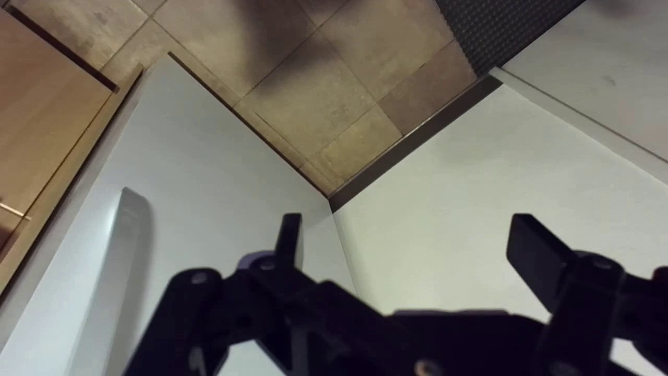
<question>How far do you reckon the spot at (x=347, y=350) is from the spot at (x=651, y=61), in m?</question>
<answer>Best guess: 1.394 m.</answer>
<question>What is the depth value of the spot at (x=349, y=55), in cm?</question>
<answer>Estimated at 131.3 cm.</answer>
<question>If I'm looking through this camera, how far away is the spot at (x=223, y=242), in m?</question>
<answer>Around 0.741 m.</answer>
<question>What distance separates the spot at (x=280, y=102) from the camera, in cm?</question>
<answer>Depth: 134.7 cm.</answer>
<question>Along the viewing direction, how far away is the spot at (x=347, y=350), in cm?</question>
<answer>It's about 8.0 cm away.</answer>
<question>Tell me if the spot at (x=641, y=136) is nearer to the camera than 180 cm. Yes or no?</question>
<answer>Yes</answer>
